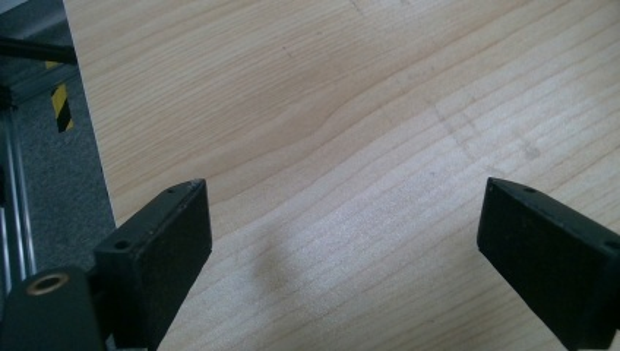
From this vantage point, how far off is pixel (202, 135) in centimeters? Relative to the camera, pixel (202, 135) sits at a depth of 15.2 cm.
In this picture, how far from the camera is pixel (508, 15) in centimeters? Pixel (508, 15) has a depth from the camera of 14.7 cm.
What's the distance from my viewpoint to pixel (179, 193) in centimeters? From the viewpoint of this photo, pixel (179, 193) is 8.4 cm away.
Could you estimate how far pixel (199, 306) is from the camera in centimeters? The z-distance from the camera to pixel (199, 306) is 12.4 cm.
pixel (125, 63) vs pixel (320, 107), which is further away Between pixel (125, 63) and pixel (320, 107), the more distant from the lens is pixel (125, 63).
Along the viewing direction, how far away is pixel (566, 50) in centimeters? In camera coordinates, pixel (566, 50) has a depth of 13.6 cm.
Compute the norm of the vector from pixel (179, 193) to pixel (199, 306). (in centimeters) The direct distance between pixel (179, 193) and pixel (199, 306) works out to 6.2 cm.
